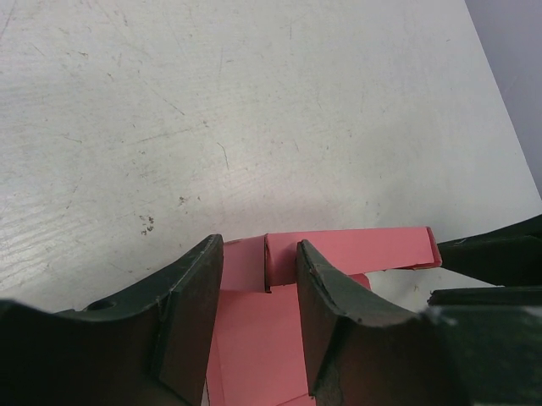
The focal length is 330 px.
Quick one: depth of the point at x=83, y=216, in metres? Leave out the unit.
0.177
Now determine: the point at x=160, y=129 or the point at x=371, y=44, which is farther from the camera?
point at x=371, y=44
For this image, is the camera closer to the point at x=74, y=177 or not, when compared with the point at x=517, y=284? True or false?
True.
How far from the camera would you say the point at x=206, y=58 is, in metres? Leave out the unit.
0.241
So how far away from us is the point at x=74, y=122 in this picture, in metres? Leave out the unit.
0.184
